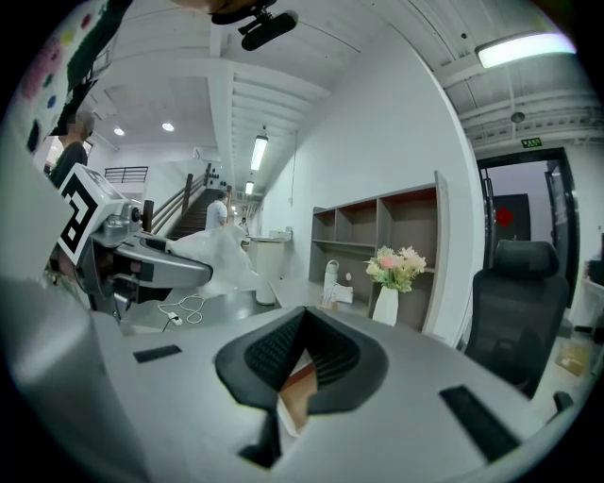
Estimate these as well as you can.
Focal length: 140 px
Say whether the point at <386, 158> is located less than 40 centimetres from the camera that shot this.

nope

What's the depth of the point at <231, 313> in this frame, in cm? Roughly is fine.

Around 118 centimetres.

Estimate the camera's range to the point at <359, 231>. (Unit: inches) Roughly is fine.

Roughly 33 inches.

